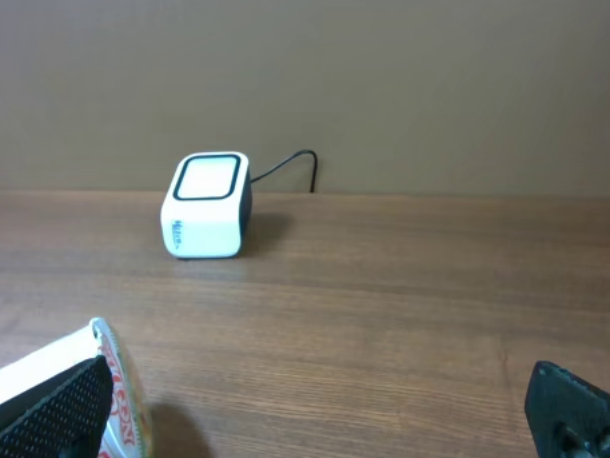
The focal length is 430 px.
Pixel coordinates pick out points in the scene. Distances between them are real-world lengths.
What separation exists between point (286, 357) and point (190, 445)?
9.6 centimetres

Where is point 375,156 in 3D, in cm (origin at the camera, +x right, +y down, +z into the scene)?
(9.9, -10.0, 59.5)

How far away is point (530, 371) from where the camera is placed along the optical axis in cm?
31.6

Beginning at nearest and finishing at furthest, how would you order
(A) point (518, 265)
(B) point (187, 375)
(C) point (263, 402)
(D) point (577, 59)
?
(C) point (263, 402), (B) point (187, 375), (A) point (518, 265), (D) point (577, 59)

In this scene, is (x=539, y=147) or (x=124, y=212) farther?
(x=124, y=212)

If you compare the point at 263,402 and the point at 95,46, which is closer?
the point at 263,402

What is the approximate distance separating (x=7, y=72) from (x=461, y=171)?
26.48 inches

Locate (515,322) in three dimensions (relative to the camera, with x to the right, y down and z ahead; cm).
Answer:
(18.1, 8.0, 36.4)

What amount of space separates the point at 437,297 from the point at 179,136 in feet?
1.43

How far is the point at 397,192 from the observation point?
61.5 centimetres

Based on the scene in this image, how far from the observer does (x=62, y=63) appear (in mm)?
620

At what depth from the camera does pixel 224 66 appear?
1.887ft

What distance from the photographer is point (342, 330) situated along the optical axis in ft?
1.22

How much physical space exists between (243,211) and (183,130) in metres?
0.20

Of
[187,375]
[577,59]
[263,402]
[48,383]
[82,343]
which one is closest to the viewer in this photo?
[48,383]

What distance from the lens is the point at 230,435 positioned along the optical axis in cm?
29.0

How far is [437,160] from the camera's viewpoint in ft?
1.91

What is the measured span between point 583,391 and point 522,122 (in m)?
0.54

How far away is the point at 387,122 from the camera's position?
1.867 feet

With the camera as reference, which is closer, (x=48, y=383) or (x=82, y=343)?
(x=48, y=383)

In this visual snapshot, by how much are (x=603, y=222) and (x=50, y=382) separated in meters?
0.59

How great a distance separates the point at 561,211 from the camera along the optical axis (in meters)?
0.53

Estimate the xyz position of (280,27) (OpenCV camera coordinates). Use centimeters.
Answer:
(-2.9, -25.2, 53.7)
